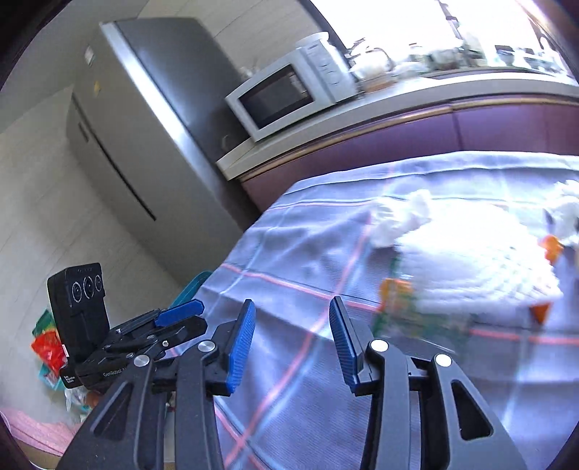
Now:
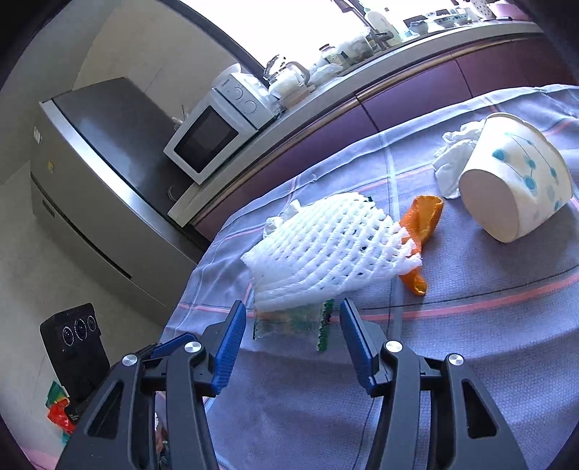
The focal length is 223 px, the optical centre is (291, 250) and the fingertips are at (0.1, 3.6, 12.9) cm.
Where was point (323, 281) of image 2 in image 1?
[503, 293]
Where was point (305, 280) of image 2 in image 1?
[484, 287]
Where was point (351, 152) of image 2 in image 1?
[462, 160]
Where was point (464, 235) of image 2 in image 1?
[568, 280]
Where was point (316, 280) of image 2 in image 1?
[494, 289]
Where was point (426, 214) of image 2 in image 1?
[555, 253]
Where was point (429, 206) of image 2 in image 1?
[555, 247]
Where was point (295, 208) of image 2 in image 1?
[423, 198]
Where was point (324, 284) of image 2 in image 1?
[504, 297]
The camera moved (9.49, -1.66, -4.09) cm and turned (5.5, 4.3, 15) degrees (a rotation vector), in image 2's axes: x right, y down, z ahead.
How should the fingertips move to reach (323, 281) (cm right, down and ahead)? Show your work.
Same point in image 1: (503, 293)
Lens distortion: too large to triangulate
Estimated depth ≈ 13.0 cm
Right of the camera = (x - centre x) × depth / focal length = (323 - 291) × 13.0 / 223 = 1.9 cm
Down from the camera = (y - centre y) × depth / focal length = (281 - 250) × 13.0 / 223 = 1.8 cm
From the fingertips = (right, down, depth) - fingertips = (1.9, 1.8, 13.0) - (0.1, 3.6, 12.9) = (1.8, -1.8, 0.1) cm
Would the fingertips close on that exact spot? maybe
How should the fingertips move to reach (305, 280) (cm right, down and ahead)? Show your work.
Same point in image 1: (484, 287)
Lens distortion: too large to triangulate
Estimated depth ≈ 13.5 cm
Right of the camera = (x - centre x) × depth / focal length = (305 - 291) × 13.5 / 223 = 0.8 cm
Down from the camera = (y - centre y) × depth / focal length = (280 - 250) × 13.5 / 223 = 1.8 cm
From the fingertips = (right, down, depth) - fingertips = (0.8, 1.8, 13.5) - (0.1, 3.6, 12.9) = (0.7, -1.8, 0.6) cm
Would the fingertips close on that exact spot? maybe
